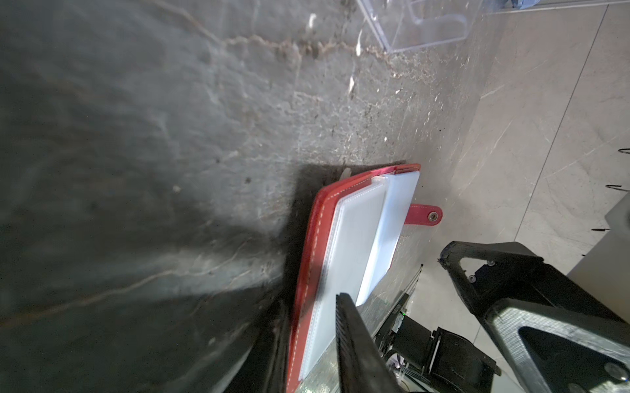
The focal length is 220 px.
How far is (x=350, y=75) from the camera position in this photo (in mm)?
87

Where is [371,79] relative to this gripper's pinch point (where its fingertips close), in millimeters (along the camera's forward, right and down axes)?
(7, 27, -97)

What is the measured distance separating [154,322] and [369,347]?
0.191ft

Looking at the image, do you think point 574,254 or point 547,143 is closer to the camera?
point 574,254

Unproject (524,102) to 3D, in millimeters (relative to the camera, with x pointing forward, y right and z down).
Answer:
(582, 556, -207)

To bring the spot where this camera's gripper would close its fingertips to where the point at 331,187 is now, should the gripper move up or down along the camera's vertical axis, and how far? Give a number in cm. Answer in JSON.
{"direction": "up", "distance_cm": 5.0}

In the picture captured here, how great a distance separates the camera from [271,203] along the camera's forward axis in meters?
0.072

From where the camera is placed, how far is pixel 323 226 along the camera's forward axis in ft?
0.267

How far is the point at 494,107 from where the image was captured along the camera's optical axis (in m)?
0.615

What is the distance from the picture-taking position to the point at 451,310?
0.644 meters

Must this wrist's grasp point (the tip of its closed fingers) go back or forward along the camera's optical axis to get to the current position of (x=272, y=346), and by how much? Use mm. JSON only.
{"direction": "back", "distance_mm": 28}

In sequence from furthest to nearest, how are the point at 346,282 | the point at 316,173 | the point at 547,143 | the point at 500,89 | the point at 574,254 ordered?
the point at 500,89
the point at 547,143
the point at 574,254
the point at 346,282
the point at 316,173

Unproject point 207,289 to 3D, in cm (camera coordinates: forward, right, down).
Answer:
(6.2, -3.0, 2.7)

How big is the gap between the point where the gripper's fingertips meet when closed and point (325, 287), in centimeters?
1.2

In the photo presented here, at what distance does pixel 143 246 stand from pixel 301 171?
0.049 metres

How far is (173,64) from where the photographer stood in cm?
4.1

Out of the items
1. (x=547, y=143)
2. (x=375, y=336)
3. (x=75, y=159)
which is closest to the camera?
(x=75, y=159)

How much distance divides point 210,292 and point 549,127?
80.9 centimetres

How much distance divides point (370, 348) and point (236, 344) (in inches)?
1.86

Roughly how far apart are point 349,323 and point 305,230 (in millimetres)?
35

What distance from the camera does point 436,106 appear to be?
0.709 ft

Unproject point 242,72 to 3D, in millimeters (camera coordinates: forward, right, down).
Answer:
(52, -17, -25)

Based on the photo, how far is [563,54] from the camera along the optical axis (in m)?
0.545

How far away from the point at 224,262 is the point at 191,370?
0.033 m

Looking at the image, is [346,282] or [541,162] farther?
[541,162]

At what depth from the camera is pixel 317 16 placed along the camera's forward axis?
0.213 ft

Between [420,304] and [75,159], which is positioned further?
[420,304]
